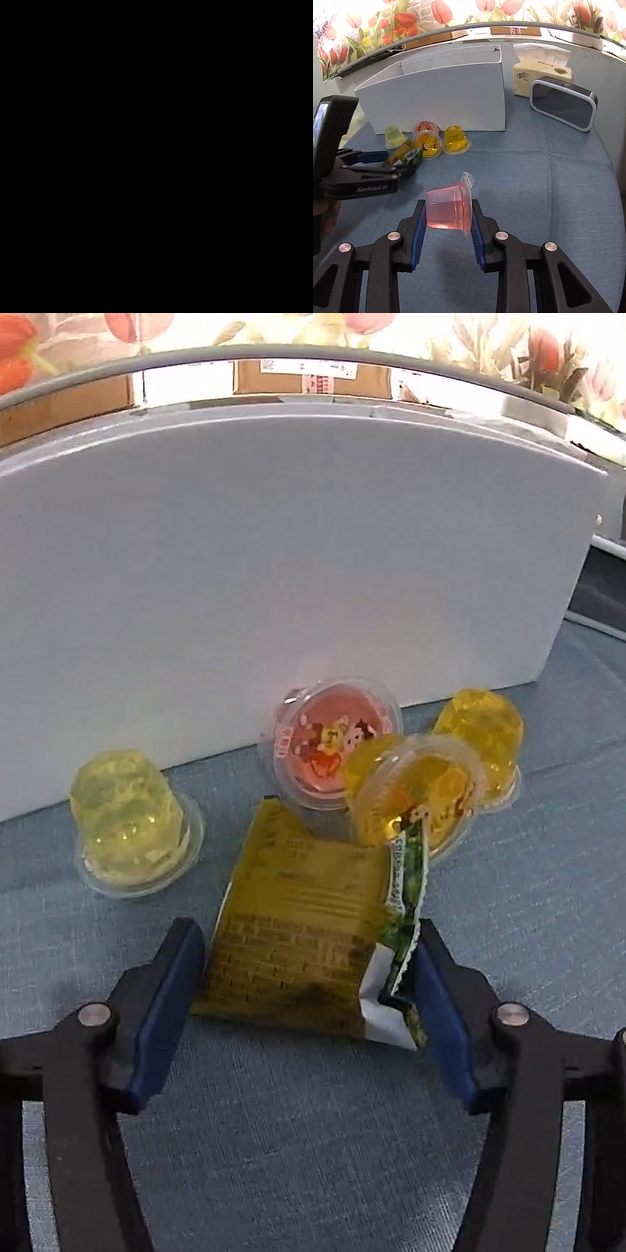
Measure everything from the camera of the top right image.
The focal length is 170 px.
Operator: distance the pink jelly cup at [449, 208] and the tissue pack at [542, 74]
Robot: 32.8 centimeters
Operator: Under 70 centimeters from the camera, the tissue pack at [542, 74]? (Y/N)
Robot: Y
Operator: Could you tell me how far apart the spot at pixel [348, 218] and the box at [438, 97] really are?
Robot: 23.9 centimeters
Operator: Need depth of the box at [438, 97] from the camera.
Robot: 25.2 centimeters
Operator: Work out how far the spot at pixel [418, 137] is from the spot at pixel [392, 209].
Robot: 11.1 centimeters
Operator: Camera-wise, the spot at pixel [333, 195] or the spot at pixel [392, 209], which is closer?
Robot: the spot at pixel [333, 195]
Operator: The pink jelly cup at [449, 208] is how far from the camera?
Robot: 11.2 centimeters
